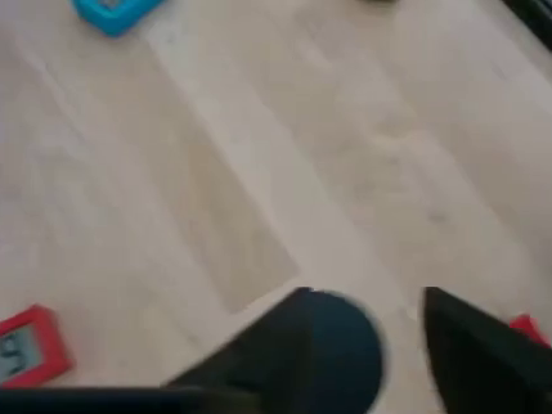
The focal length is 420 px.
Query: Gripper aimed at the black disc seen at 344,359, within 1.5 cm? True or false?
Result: false
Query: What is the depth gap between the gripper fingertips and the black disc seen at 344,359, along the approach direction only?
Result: 15 mm
